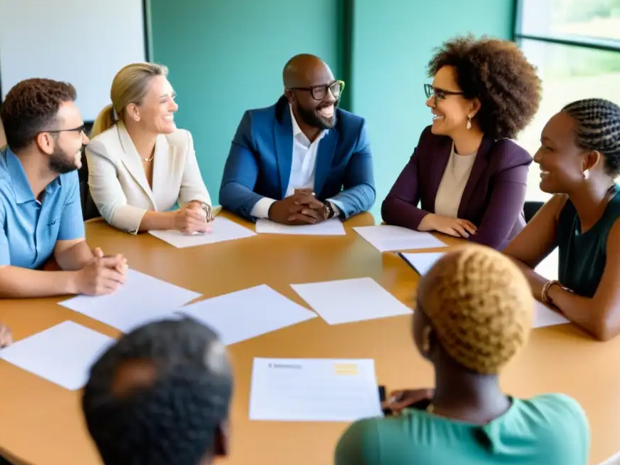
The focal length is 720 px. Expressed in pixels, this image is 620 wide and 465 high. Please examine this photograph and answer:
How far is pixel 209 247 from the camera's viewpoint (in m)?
2.28

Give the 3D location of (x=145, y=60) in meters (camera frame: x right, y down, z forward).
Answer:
(-0.91, -0.95, 3.94)

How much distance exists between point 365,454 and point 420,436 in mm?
83

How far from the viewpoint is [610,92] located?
144 inches

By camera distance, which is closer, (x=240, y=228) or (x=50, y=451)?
(x=50, y=451)

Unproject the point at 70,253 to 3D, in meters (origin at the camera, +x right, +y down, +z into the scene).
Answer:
(-0.73, 0.06, 2.16)

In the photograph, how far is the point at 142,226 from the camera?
2435 millimetres

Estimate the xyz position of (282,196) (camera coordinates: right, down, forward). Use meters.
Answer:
(-0.11, -0.14, 2.92)

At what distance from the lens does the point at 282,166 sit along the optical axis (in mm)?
2867

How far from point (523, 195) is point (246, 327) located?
1.21m

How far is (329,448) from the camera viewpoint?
1247 mm

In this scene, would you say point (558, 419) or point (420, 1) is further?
point (420, 1)

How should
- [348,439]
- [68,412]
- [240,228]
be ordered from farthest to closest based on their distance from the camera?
[240,228] → [68,412] → [348,439]

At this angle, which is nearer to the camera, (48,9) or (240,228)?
(240,228)

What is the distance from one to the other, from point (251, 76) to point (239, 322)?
9.20 ft

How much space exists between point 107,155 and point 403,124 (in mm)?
2356

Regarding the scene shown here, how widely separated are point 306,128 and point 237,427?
1758mm

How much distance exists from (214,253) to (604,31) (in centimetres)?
256

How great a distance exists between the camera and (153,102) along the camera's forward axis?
2.66 m

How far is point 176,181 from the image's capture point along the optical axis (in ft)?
9.23

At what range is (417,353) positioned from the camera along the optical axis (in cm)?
156

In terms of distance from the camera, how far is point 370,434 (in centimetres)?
104

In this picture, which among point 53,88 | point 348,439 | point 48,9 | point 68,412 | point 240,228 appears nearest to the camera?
point 348,439
